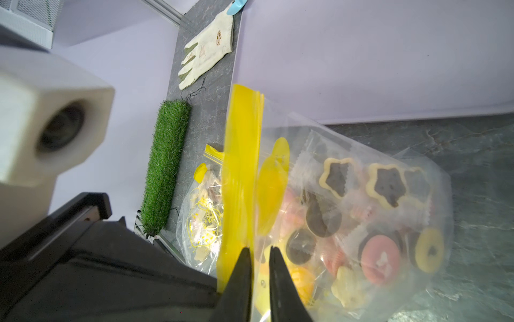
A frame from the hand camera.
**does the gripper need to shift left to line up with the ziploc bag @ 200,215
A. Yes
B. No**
A

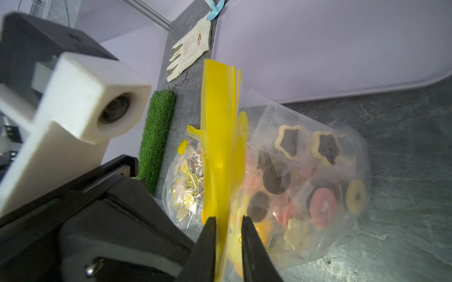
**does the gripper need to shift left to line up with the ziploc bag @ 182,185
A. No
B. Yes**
B

